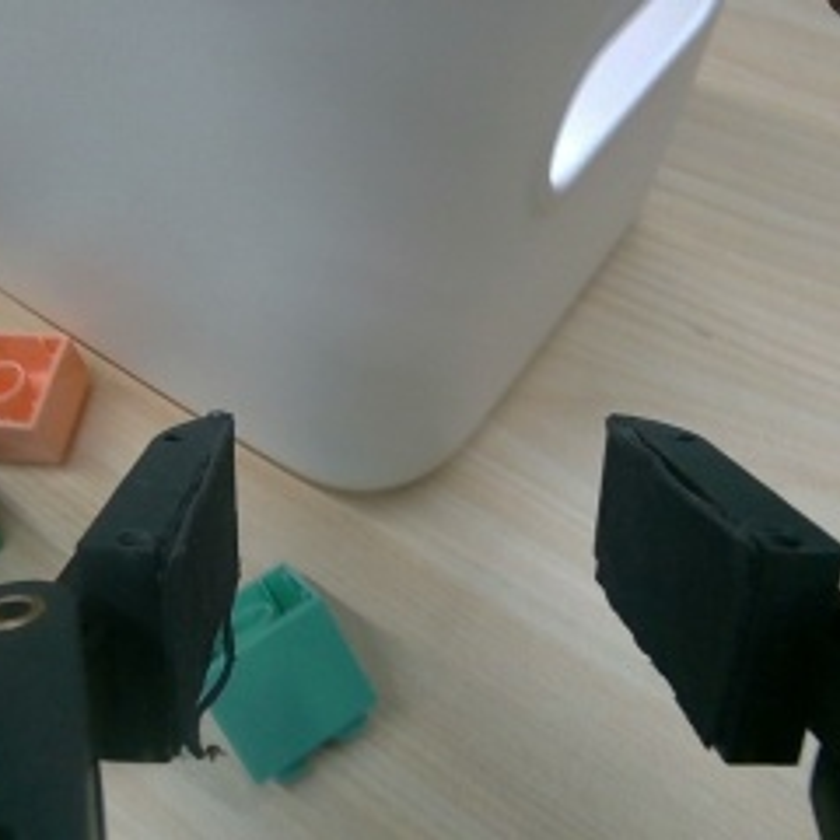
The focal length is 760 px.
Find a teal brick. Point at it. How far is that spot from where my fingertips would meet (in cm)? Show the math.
Where the fingertips would meet: at (411, 464), depth ≈ 11.2 cm
Teal brick: at (292, 677), depth ≈ 15.9 cm
Ahead = object depth − fingertip depth = 15.9 − 11.2 = 4.7 cm
Right of the fingertips ≈ -2.1 cm
Down from the fingertips ≈ 4.7 cm
Straight-line distance = √(ahead² + right² + down²) = √(4.7² + (-2.1)² + 4.7²) = 7.0 cm
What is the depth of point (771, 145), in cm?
27.8
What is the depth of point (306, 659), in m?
0.159
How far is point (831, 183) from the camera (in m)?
0.266
